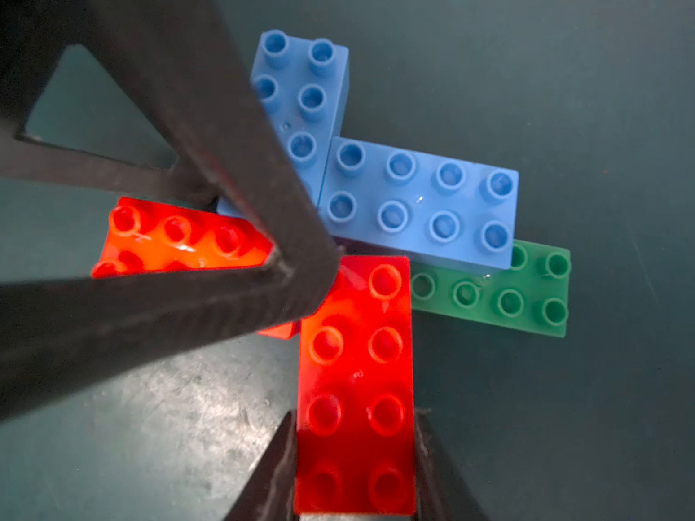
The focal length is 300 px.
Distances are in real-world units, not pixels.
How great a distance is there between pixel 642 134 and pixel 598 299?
0.09 metres

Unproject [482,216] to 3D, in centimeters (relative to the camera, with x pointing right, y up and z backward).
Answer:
(4.6, 1.4, -10.4)

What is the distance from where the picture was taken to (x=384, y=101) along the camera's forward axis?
15.5cm

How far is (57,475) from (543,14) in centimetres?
31.3

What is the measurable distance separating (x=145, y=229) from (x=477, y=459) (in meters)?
0.16

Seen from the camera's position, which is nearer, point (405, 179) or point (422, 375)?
point (405, 179)

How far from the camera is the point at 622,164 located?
0.15 metres

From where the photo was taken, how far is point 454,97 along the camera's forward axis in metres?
0.16

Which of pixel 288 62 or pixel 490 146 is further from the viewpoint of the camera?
pixel 490 146

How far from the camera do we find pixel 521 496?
0.13 m

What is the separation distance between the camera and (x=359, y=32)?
6.33 inches

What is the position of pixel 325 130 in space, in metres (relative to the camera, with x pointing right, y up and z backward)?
(-0.008, 0.043, -0.107)

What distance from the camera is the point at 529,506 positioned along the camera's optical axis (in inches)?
5.01

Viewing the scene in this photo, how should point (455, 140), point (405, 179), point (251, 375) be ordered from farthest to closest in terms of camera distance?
1. point (455, 140)
2. point (251, 375)
3. point (405, 179)

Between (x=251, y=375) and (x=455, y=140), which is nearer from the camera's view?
(x=251, y=375)

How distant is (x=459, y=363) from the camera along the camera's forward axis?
0.14 m

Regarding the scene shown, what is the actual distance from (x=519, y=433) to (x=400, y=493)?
8.4cm

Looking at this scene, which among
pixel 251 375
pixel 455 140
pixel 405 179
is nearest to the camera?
pixel 405 179

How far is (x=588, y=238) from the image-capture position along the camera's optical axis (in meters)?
0.15

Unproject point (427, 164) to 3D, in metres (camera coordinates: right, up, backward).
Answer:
(0.029, 0.032, -0.109)

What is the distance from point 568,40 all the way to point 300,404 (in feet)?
0.71

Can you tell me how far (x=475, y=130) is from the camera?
155 mm
